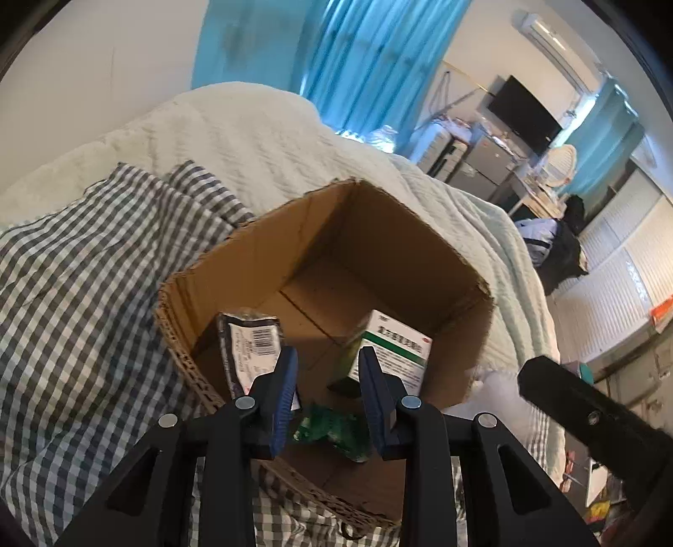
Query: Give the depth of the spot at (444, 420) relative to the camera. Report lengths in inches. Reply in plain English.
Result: From the viewpoint of this photo, the spot at (444, 420) is 2.5 in away.
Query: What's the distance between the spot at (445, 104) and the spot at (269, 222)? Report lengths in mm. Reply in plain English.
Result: The distance separating the spot at (445, 104) and the spot at (269, 222) is roughly 2397 mm.
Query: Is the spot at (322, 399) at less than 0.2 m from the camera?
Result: No
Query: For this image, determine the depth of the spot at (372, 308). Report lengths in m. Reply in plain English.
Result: The spot at (372, 308) has a depth from the camera of 0.378 m.
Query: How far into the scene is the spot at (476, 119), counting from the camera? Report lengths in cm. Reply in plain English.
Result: The spot at (476, 119) is at a depth of 170.0 cm.
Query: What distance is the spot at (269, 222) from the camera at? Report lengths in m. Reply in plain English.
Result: The spot at (269, 222) is at a depth of 0.221 m.
